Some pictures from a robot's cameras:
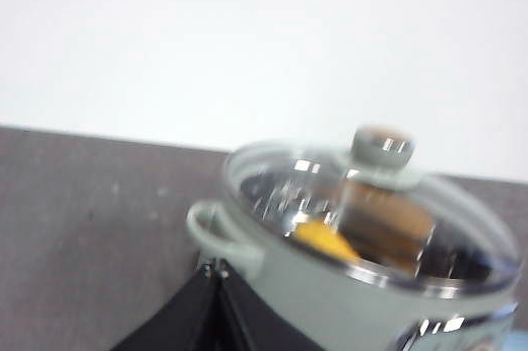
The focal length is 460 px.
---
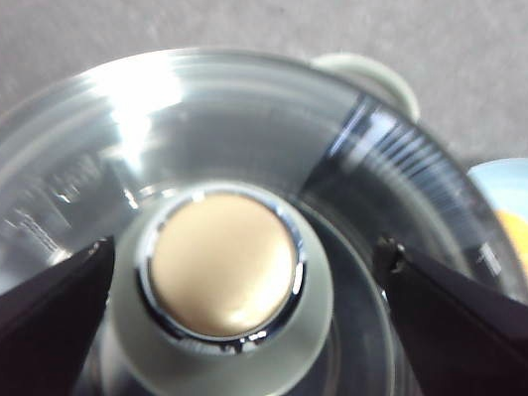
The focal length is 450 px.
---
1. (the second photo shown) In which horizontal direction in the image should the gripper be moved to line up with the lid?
left
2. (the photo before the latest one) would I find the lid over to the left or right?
right
